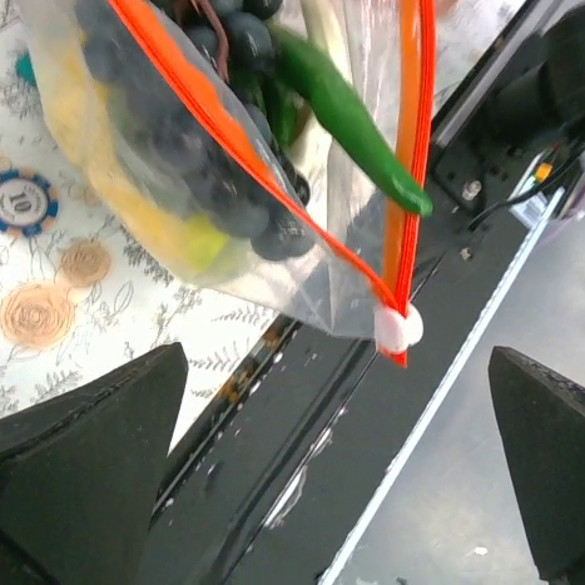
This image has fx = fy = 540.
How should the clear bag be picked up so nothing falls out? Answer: Check that the zip is closed, then lift it gently by the orange-red edge while supporting the contents from below.
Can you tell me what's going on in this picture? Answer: A clear zip bag with orange-red edging lies over the edge of a patterned white surface, holding what look like dark grapes, a green pepper and something yellow. A blue and white poker chip marked 10 sits to the left. Two dark gripper fingers reach in from the bottom and right, above a black frame and a grey floor.
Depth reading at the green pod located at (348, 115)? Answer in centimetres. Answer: 16.8
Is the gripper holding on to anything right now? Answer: No, its fingers are open with nothing gripped between them.
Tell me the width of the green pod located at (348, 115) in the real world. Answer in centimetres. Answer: 1.4
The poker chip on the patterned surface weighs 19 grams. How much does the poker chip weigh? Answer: 19 grams
